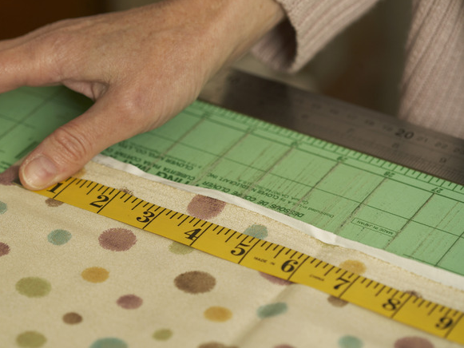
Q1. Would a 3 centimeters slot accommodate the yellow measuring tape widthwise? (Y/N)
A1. Y

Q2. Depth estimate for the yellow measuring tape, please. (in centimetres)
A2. Looking through the camera, the yellow measuring tape is about 50.4 centimeters away.

